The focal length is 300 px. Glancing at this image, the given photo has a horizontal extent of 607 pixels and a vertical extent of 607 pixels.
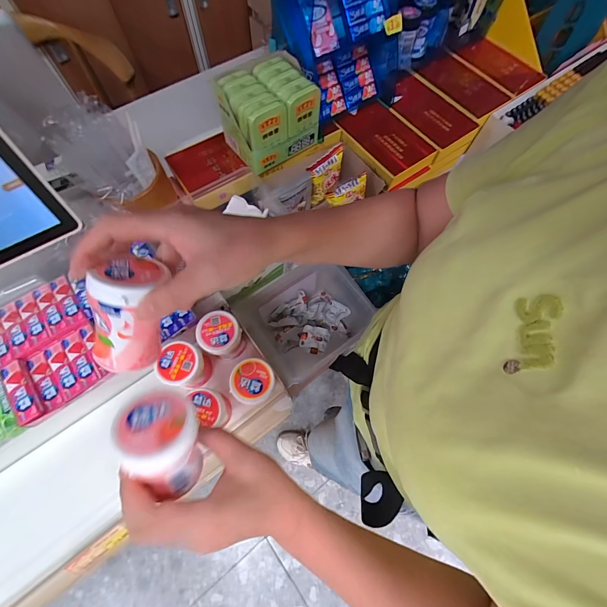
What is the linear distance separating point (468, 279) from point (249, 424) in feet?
1.10

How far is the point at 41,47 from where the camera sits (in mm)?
1100

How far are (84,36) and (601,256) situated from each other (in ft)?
5.00

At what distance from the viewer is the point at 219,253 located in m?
0.21

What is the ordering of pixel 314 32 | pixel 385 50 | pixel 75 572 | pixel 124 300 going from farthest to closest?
1. pixel 385 50
2. pixel 314 32
3. pixel 75 572
4. pixel 124 300

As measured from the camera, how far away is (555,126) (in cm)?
19.5

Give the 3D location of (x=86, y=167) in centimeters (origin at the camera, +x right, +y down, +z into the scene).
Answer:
(-27.5, -17.2, 37.3)

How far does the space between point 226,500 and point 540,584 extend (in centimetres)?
18.4

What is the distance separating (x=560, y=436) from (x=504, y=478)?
0.04m

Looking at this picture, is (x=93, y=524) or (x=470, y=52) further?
(x=470, y=52)

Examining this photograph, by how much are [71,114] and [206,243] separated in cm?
33.9

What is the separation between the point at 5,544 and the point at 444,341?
55.5cm

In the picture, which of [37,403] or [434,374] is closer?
[434,374]

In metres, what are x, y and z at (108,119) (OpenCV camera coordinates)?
(-0.261, -0.246, 0.393)

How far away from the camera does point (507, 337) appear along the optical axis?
0.19 m

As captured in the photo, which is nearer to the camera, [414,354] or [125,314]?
[125,314]

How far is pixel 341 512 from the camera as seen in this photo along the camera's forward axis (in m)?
1.10

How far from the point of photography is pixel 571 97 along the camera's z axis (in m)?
0.19

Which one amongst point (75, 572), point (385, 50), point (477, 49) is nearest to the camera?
point (75, 572)

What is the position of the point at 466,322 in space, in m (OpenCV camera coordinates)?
(0.113, 0.013, 0.210)

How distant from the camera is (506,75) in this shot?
63.9 centimetres

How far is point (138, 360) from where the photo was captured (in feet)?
0.80

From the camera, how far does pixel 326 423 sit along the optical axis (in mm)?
726
